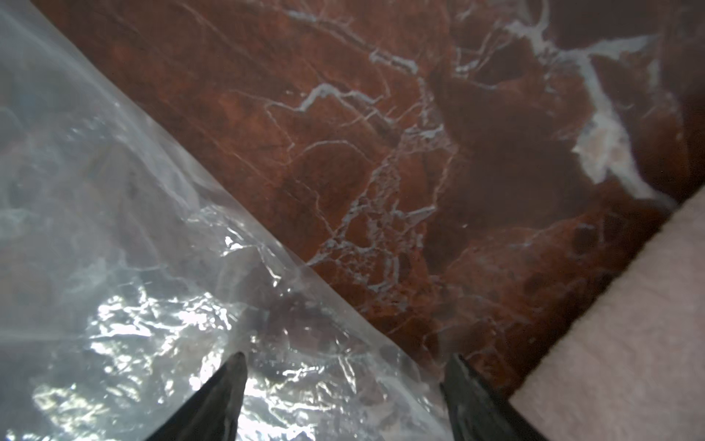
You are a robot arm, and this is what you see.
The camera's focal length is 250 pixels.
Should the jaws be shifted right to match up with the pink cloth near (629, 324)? yes
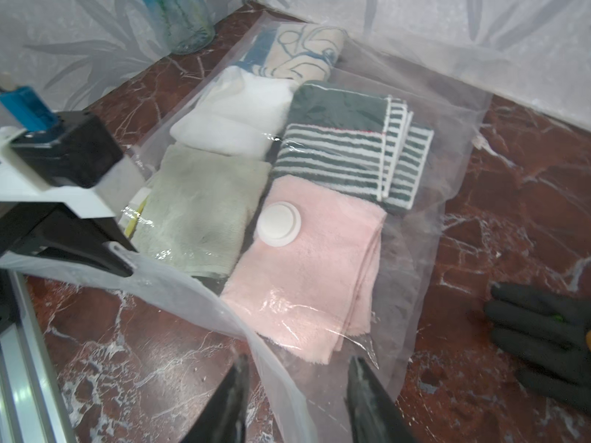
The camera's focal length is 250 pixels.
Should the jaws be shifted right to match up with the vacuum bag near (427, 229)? yes
